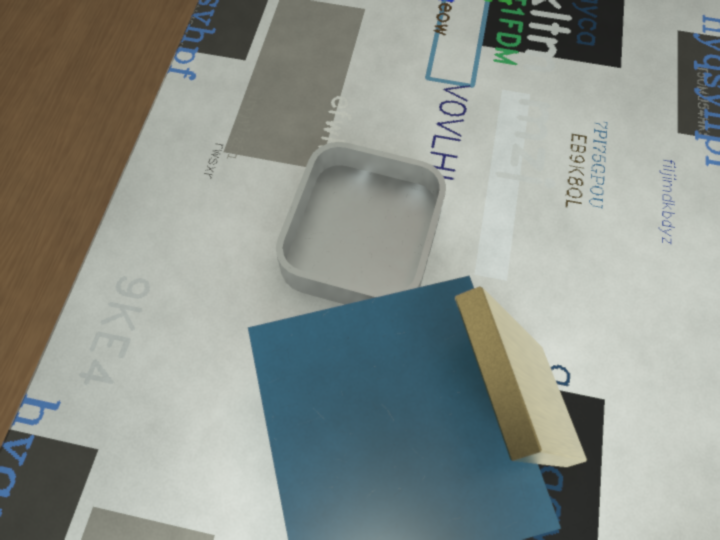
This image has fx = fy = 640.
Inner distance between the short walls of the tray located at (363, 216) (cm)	6.1 cm
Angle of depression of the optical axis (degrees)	65 deg
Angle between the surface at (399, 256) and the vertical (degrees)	90 deg
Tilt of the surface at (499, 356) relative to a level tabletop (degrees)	25 deg
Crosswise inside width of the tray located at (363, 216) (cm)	5.4 cm
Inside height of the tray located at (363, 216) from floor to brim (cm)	1.4 cm
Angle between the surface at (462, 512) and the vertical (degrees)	90 deg
